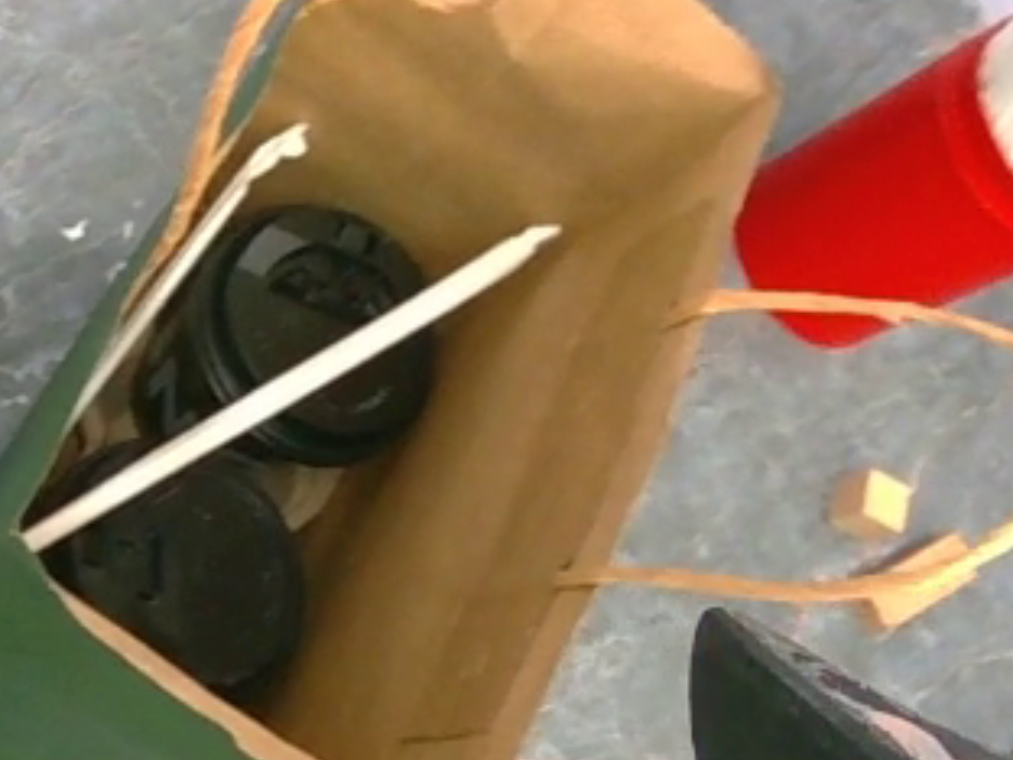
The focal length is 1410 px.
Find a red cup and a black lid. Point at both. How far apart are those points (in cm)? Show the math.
Red cup: at (891, 212), depth ≈ 62.8 cm
Black lid: at (186, 566), depth ≈ 42.5 cm
Difference across the image ≈ 33.4 cm
Depth difference = 62.8 - 42.5 = 20.3 cm
Straight-line distance = √(difference across the image² + depth difference²) = √(33.4² + 20.3²) = 39.1 cm
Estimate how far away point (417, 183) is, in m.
0.455
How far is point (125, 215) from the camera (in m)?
0.579
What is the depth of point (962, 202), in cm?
59.8
